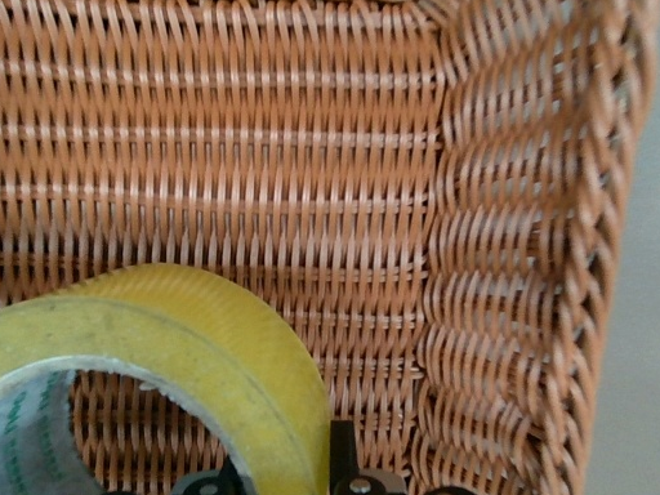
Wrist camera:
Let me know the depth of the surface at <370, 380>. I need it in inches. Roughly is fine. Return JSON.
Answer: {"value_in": 8}
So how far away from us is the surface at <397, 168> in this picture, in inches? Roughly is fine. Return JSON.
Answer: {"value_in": 7}
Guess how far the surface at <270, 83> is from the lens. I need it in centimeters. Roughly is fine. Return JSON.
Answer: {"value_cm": 18}
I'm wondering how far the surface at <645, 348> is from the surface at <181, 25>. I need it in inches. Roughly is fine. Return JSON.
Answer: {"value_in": 9}
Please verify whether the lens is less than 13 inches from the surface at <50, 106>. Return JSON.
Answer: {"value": true}
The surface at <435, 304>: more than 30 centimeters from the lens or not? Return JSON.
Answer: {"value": false}
